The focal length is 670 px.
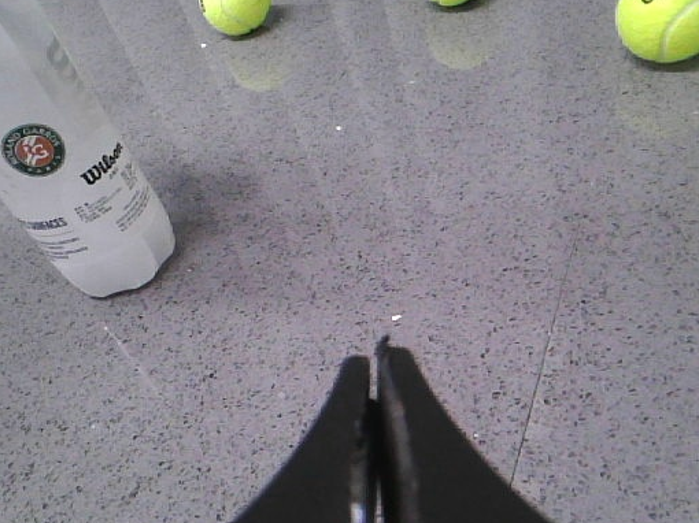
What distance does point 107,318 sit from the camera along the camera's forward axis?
1.381ft

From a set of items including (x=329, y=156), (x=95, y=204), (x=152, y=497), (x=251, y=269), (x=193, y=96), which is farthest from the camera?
(x=193, y=96)

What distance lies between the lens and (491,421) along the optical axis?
0.307 m

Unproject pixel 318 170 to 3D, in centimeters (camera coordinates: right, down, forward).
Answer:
(-2.2, -6.5, 47.8)

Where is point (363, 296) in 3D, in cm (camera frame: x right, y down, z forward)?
(0.8, 2.0, 38.1)

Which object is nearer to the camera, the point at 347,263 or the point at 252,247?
the point at 347,263

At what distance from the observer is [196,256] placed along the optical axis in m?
0.442

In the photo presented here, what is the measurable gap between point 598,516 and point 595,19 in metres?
0.410

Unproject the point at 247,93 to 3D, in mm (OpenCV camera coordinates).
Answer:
(-90, -148, 591)

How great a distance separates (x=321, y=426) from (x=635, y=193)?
1.130 ft

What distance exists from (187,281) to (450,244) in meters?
0.165

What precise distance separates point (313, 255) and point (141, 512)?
0.550 ft

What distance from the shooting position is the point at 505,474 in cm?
28.9

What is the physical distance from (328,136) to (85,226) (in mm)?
194

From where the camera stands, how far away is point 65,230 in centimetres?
38.5

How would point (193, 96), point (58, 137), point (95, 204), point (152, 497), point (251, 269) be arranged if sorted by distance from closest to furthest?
point (152, 497), point (58, 137), point (95, 204), point (251, 269), point (193, 96)

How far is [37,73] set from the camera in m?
0.332

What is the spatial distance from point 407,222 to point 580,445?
0.173 metres

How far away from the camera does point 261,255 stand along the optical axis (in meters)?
0.427

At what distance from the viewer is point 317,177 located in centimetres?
47.3

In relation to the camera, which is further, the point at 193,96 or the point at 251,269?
the point at 193,96

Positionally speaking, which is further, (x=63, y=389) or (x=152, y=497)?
(x=63, y=389)

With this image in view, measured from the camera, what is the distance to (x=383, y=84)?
0.542 m
